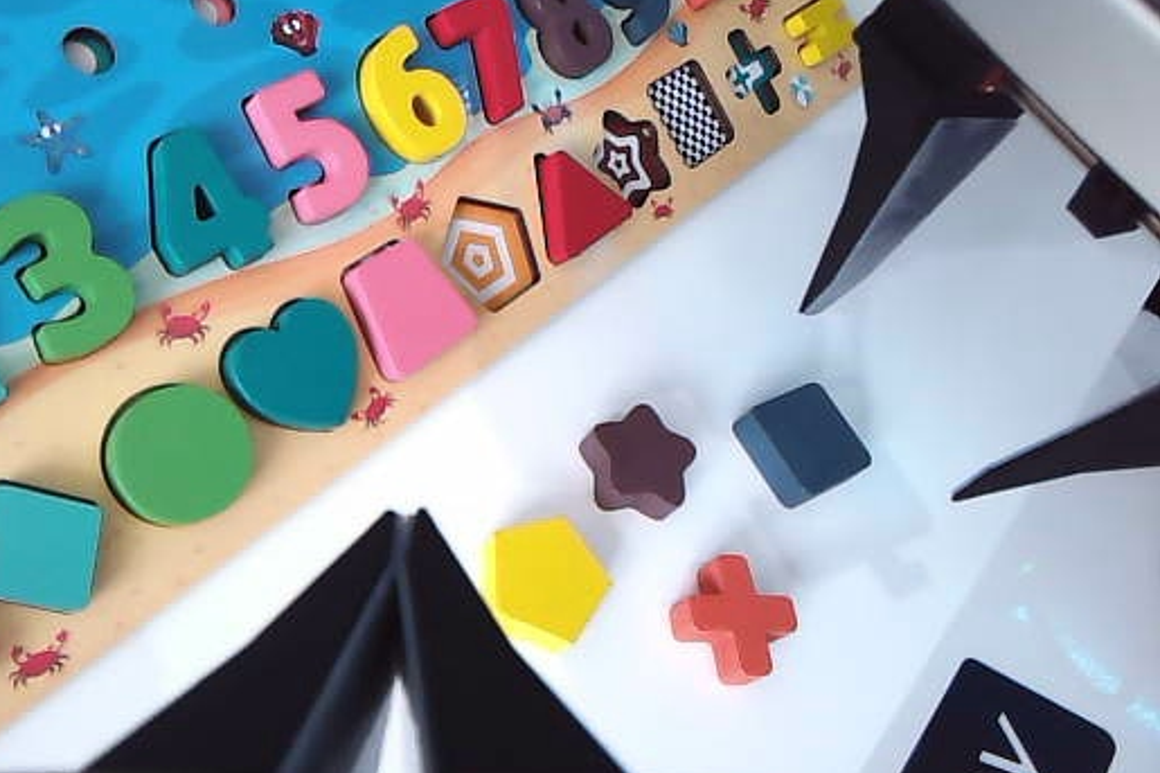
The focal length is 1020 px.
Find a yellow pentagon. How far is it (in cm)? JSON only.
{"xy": [543, 582], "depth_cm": 27.4}
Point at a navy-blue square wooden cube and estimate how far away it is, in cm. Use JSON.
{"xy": [793, 436], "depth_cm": 33.6}
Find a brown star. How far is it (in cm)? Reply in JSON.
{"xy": [634, 458], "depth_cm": 30.4}
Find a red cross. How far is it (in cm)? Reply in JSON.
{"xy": [739, 618], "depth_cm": 30.2}
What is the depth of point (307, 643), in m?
0.090
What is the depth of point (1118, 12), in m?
0.152
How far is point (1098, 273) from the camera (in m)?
0.481
